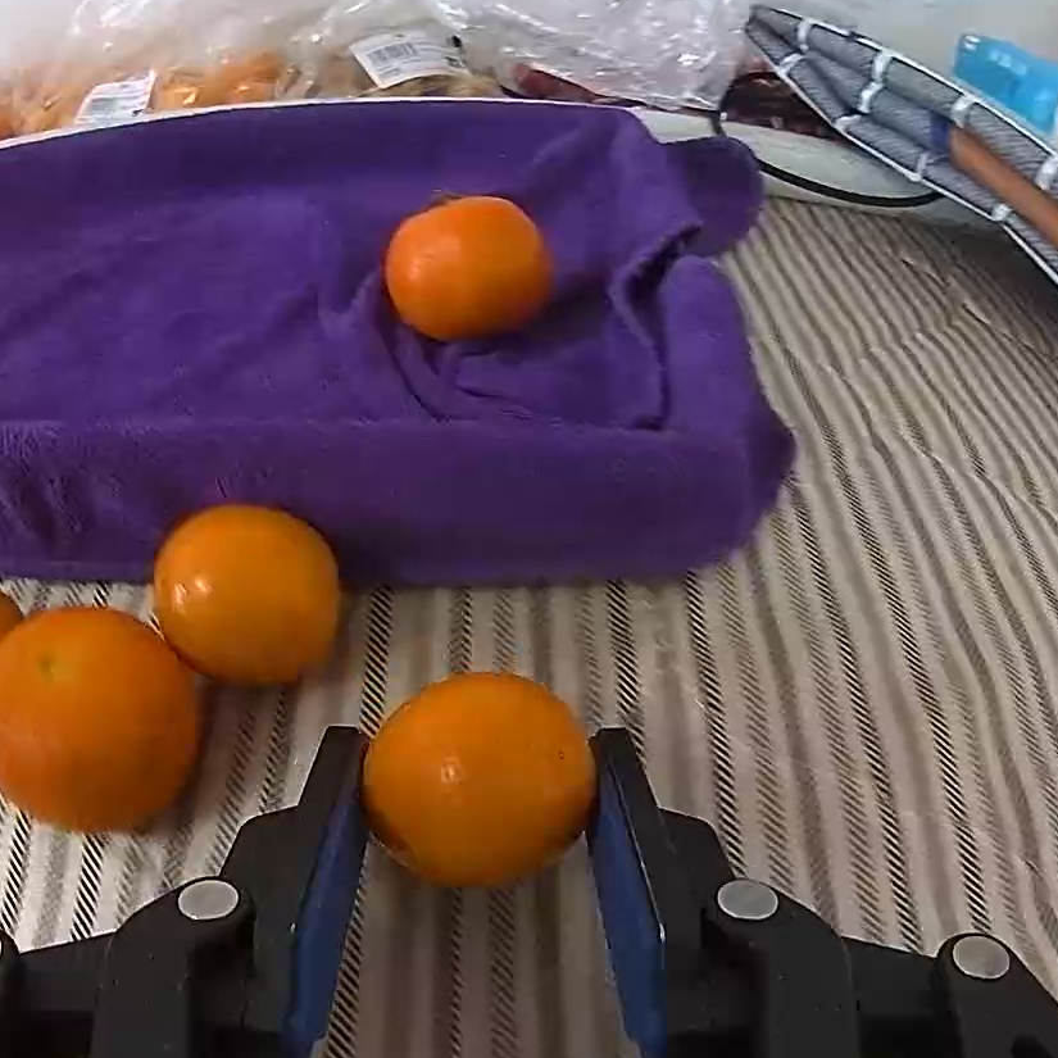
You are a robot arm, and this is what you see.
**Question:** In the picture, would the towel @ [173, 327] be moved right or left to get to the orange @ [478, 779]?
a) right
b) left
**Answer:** a) right

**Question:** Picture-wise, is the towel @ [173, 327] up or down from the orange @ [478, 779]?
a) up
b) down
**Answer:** a) up

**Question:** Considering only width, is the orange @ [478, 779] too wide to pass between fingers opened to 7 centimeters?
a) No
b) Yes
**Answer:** a) No

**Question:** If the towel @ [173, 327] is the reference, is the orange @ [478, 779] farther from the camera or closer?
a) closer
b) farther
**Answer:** a) closer

